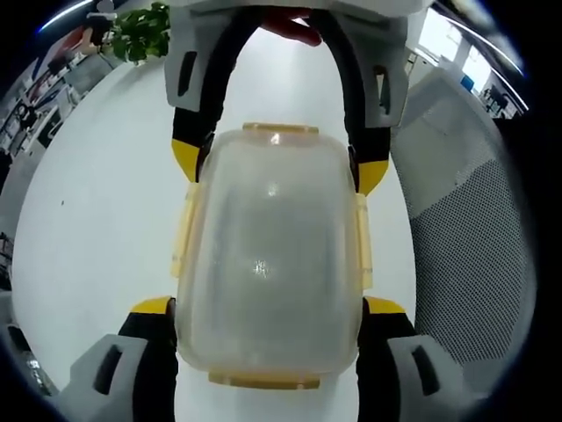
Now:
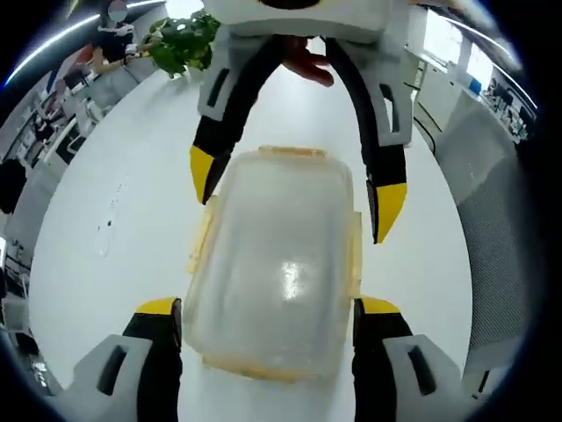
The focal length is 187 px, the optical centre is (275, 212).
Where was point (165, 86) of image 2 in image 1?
[131, 72]
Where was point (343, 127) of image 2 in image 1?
[262, 99]
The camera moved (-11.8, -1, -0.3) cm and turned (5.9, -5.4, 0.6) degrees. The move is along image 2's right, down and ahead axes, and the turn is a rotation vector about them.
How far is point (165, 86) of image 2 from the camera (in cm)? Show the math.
Match in image 1: (131, 72)
Lens distortion: too large to triangulate
Estimated depth ≈ 55.8 cm
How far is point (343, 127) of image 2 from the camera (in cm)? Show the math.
Match in image 1: (262, 99)
Lens distortion: too large to triangulate
Estimated depth ≈ 28.8 cm
